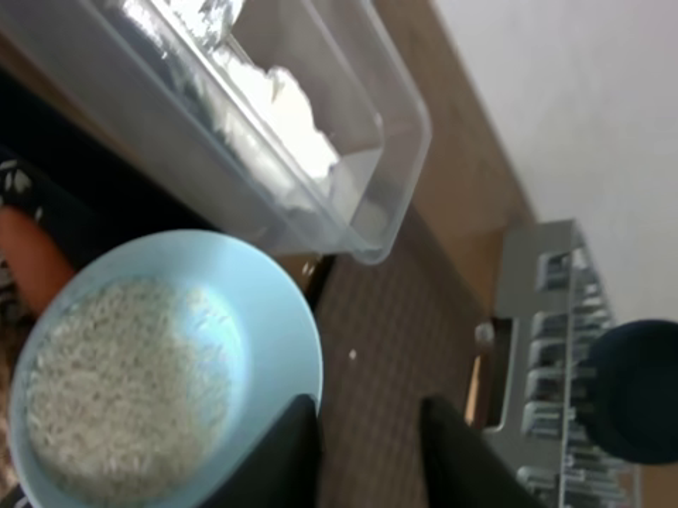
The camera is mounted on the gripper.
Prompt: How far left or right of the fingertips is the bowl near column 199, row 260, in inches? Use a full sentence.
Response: To line the gripper up with the bowl near column 199, row 260, it needs to move 2.8 in left.

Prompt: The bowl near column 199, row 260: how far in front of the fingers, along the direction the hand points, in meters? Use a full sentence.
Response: Moving straight along its axis, the tool tip reaches the level of the bowl near column 199, row 260 after 0.102 m.

